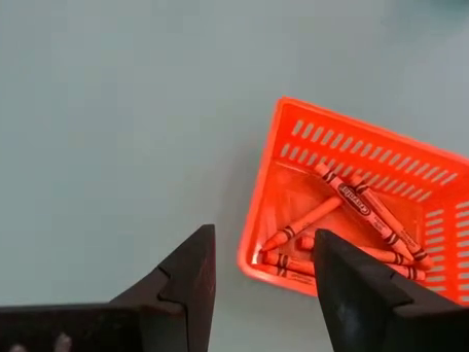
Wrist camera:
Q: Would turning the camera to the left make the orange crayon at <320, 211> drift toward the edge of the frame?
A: Yes.
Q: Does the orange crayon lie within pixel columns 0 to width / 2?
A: No.
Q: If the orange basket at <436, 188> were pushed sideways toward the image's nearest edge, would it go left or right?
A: Right.
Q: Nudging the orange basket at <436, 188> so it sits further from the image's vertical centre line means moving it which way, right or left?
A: Right.
